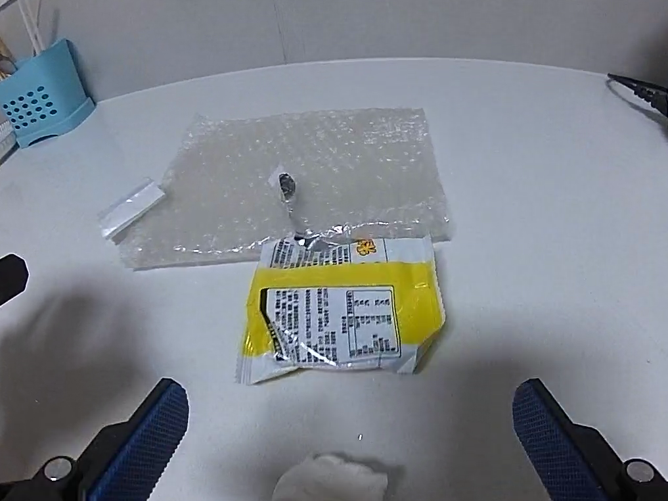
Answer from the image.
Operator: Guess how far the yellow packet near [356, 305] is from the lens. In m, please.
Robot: 0.193
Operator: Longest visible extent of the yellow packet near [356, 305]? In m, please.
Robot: 0.095
